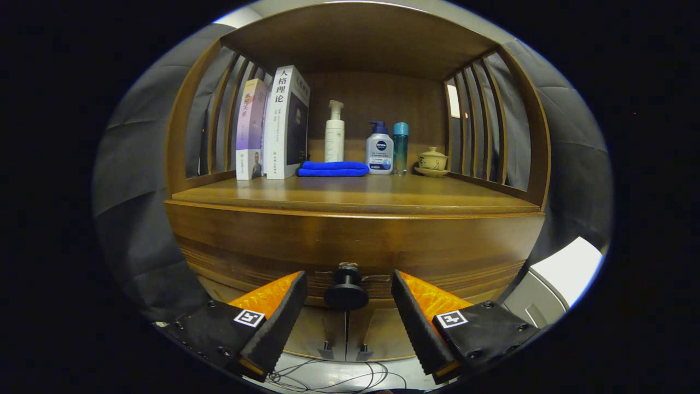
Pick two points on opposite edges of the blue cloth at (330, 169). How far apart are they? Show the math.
Actual span ≈ 13.3 cm
Edges: (298, 169), (368, 169)
Span in pixels = 368 - 298 = 70 px
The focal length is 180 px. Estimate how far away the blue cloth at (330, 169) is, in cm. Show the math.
Depth = focal length · actual span / span in pixels = 180 · 13.3 / 70 = 34.2 cm
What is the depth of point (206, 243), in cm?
15.6
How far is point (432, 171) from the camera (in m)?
0.39
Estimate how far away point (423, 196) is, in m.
0.19
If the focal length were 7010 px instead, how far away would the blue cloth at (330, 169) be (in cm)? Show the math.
Depth = focal length · actual span / span in pixels = 7010 · 13.3 / 70 = 1331.9 cm
